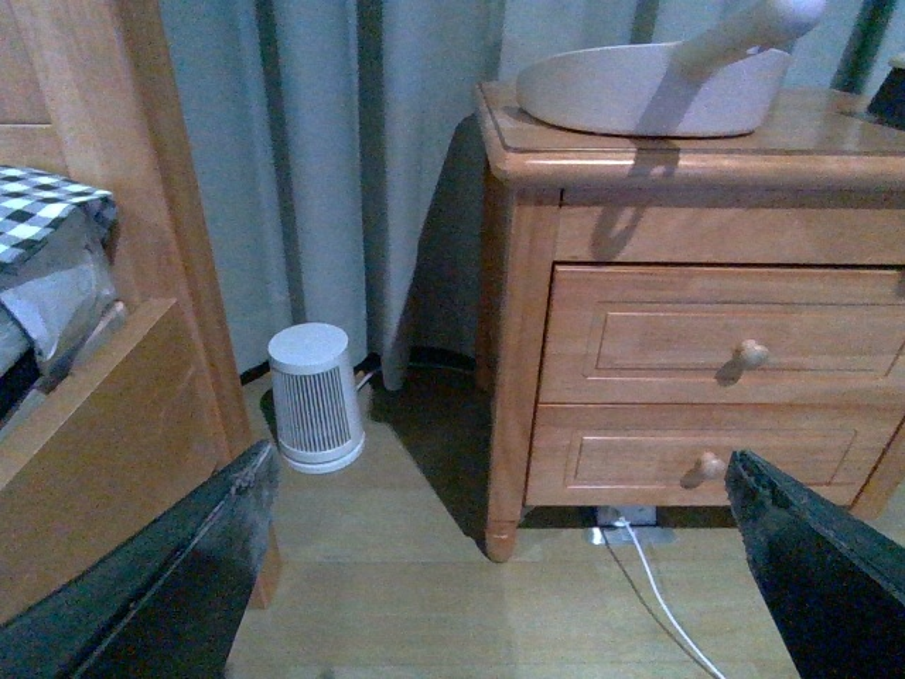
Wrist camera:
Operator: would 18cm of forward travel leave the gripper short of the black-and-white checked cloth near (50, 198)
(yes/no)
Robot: yes
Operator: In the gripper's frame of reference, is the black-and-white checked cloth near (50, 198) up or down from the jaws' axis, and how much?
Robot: 2.3cm down
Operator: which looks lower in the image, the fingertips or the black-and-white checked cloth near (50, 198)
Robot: the fingertips
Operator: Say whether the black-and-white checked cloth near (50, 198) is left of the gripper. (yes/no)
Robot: yes
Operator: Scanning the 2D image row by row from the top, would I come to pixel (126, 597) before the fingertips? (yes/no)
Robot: no
